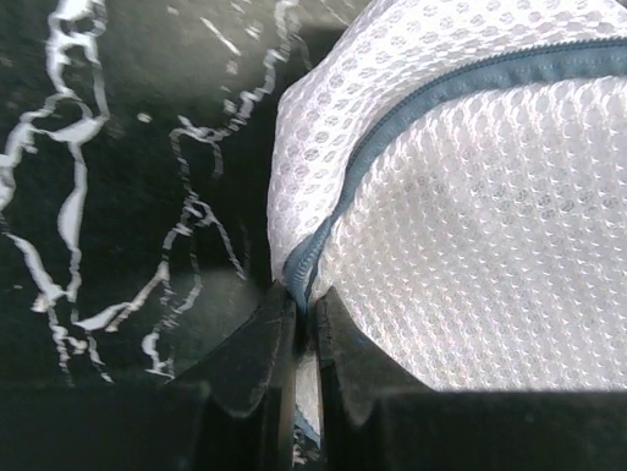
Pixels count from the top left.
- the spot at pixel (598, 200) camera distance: 14cm
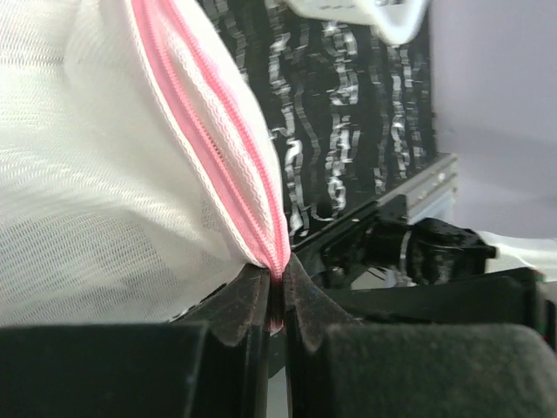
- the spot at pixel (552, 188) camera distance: 57cm
